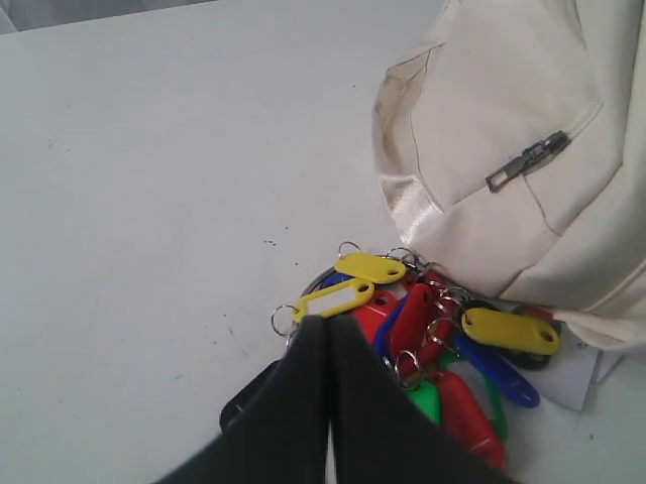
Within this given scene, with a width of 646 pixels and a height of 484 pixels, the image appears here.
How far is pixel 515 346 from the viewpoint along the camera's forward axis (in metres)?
0.236

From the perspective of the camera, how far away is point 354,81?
45.4 centimetres

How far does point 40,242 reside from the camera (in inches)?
13.81

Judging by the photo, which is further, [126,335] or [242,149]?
[242,149]

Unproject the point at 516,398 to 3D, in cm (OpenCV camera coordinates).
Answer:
(8.5, 7.8, 21.8)

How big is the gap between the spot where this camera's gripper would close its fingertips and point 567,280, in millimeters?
139

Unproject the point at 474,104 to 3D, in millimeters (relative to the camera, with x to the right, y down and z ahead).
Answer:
(85, -64, 277)

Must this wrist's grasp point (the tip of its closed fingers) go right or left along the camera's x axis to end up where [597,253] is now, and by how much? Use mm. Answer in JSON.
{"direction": "right", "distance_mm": 105}

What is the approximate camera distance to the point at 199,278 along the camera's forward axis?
1.015 feet

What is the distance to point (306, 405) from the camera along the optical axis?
7.8 cm

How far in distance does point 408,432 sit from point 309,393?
18mm

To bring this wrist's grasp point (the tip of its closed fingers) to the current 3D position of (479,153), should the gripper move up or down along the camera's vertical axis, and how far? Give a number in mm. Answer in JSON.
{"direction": "up", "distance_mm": 66}

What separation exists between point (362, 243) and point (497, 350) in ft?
0.346

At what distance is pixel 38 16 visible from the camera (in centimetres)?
69.6

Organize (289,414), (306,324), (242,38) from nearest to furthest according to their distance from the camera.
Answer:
(289,414)
(306,324)
(242,38)

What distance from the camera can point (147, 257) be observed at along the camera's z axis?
1.075 ft

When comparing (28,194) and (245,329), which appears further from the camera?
(28,194)

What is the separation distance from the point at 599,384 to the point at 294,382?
206mm

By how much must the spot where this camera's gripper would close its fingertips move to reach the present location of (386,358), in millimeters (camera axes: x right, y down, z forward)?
(28, 33, 111)

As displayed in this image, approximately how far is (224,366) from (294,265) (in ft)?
0.243

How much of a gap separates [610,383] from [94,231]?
1.063ft

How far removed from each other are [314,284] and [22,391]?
16.5cm

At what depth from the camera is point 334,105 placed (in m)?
0.430

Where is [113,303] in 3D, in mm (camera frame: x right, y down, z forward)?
(-126, 50, 303)

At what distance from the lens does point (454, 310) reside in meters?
0.249

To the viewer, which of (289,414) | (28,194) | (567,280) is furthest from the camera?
(28,194)
